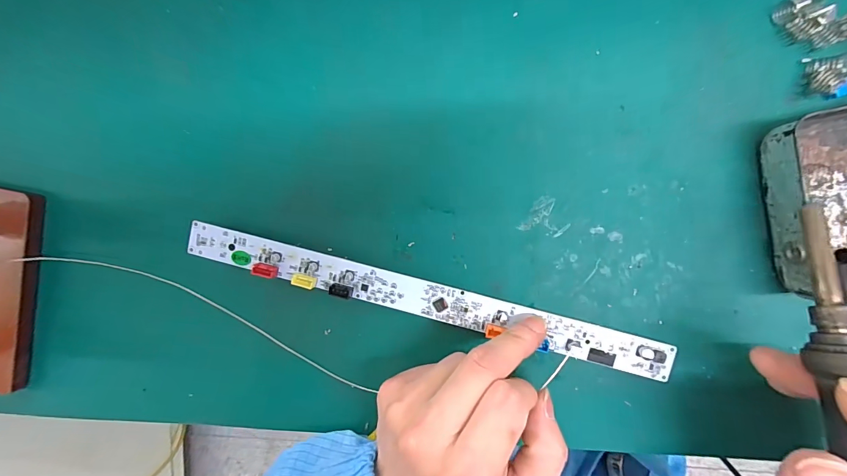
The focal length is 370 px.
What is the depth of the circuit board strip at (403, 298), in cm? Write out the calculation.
Endpoints: (190, 237), (673, 366)
Real span ≈ 29.2 cm
Span in pixels = √((673 - 190)² + (366 - 237)²) = 500 px
Distance from the camera = focal length × real span / span in pixels = 370 × 29.2 / 500 = 21.6 cm
